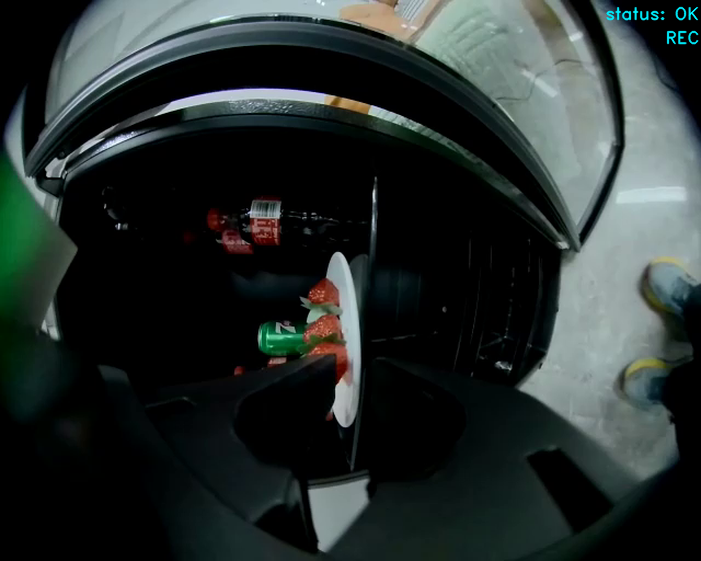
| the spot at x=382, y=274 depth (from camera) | 44.5cm |
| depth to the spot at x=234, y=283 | 32.6cm |
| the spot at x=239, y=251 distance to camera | 21.6cm |
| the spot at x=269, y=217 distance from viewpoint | 15.7cm |
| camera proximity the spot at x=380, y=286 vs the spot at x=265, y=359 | The spot at x=265, y=359 |
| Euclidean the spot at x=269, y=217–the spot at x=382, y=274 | 33.8cm |
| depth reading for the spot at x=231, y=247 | 20.7cm |
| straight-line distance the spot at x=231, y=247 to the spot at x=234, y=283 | 15.9cm |
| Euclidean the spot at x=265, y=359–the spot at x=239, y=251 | 19.2cm |
